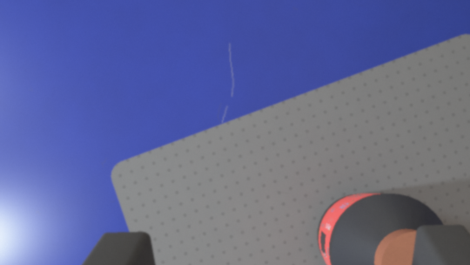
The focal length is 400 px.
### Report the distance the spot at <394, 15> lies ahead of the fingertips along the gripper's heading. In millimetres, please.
248 millimetres

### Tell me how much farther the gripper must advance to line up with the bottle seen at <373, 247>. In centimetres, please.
7.2 centimetres

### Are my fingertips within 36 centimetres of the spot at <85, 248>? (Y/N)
Y

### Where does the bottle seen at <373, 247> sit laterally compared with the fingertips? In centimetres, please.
4.4 centimetres to the right

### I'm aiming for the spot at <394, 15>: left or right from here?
right

